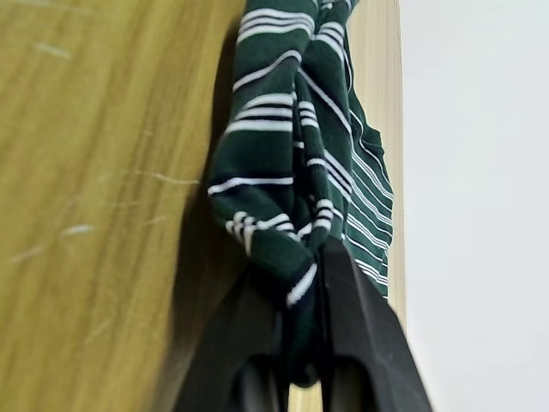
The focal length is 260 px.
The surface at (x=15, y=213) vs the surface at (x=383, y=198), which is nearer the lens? the surface at (x=15, y=213)
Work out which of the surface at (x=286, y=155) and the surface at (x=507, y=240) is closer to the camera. the surface at (x=286, y=155)
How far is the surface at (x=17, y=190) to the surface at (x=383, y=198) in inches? 11.0in
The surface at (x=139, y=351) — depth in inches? 3.1in
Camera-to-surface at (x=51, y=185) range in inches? 2.7in
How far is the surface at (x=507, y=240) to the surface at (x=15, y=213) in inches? 28.2in
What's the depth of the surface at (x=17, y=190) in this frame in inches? 2.5in
